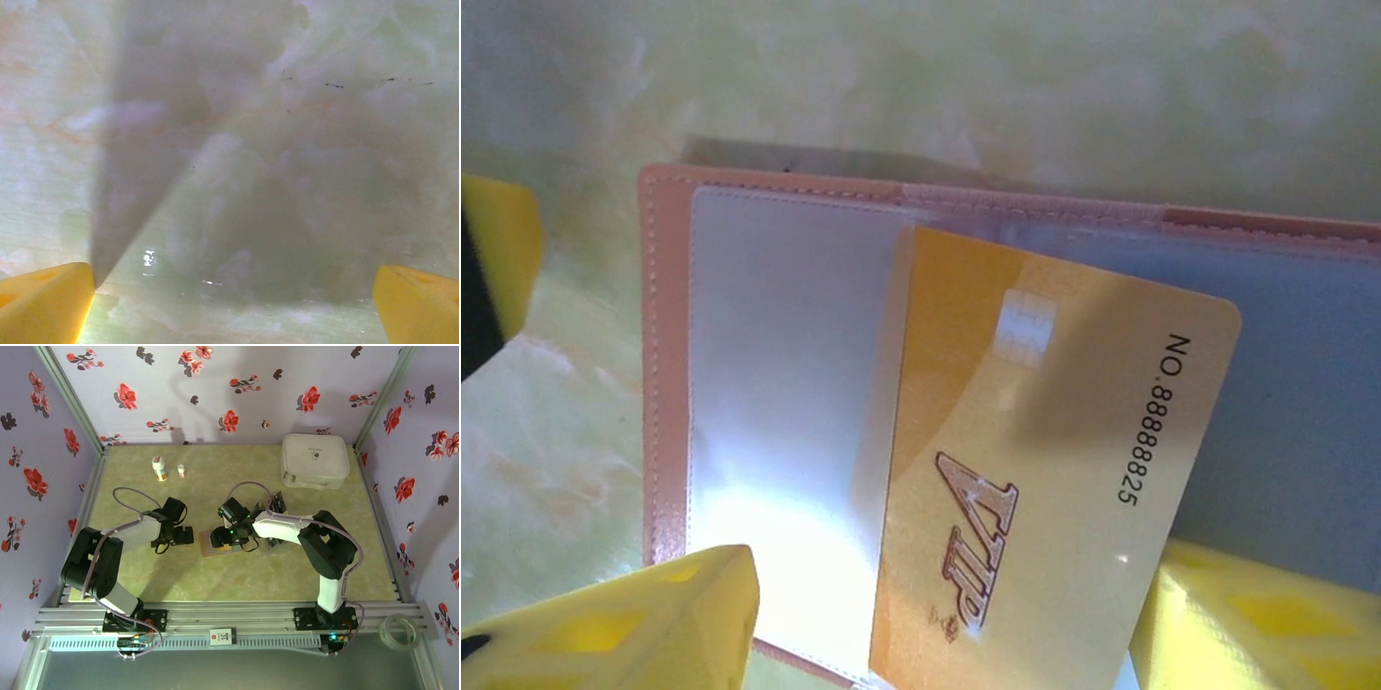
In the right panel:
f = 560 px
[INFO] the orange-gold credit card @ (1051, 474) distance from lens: 83 mm
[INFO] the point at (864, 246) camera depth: 102 mm
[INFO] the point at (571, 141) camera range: 136 mm
